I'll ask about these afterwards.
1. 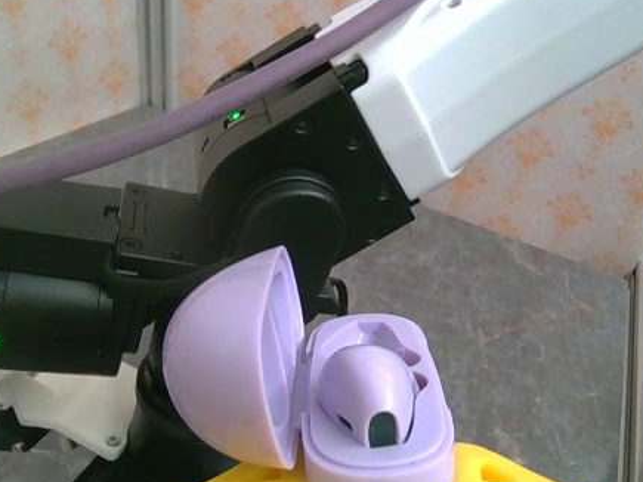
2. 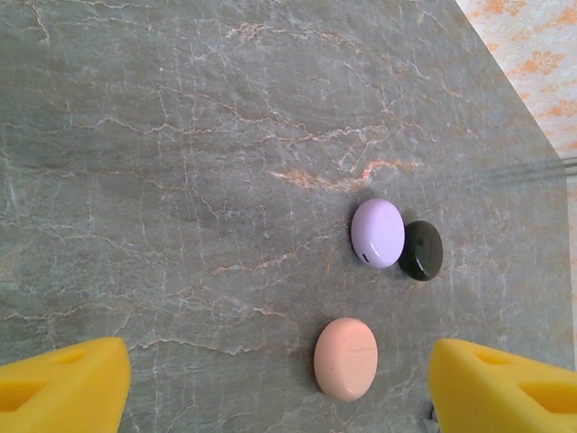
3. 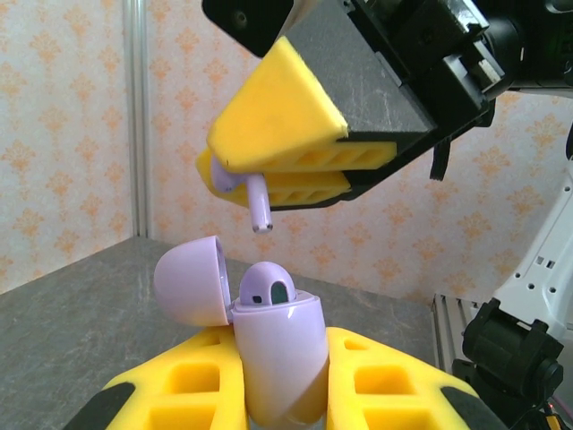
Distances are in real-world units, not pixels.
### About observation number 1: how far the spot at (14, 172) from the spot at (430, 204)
Around 66.0 cm

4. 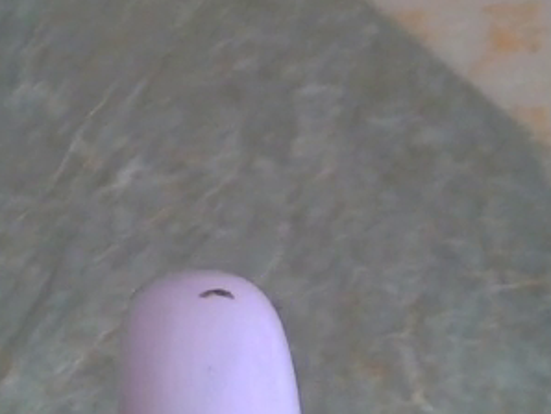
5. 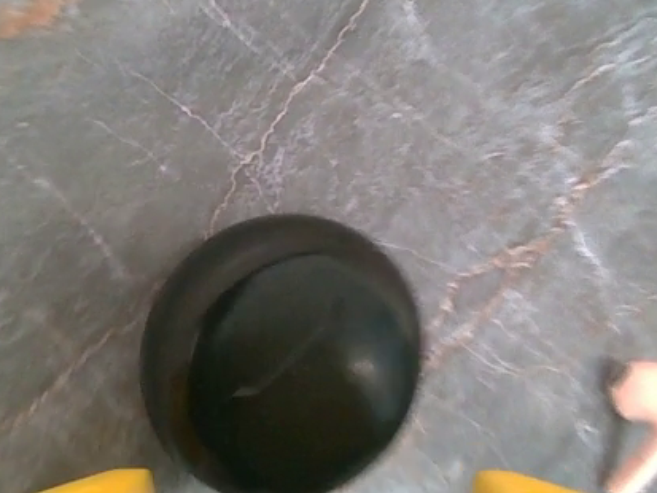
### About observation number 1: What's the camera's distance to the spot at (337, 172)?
Around 18.5 cm

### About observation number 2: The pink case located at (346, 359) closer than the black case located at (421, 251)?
Yes

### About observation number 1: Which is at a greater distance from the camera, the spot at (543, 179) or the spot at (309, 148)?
The spot at (543, 179)

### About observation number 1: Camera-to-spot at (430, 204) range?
Around 79.4 cm

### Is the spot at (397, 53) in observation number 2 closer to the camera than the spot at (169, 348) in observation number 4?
No

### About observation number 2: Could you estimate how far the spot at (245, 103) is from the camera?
Around 22.4 cm

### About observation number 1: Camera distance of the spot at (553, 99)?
Around 19.5 cm

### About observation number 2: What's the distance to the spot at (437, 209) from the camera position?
Around 38.2 cm

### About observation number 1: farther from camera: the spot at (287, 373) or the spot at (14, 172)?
The spot at (14, 172)

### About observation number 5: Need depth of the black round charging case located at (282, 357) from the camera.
Around 9.5 cm

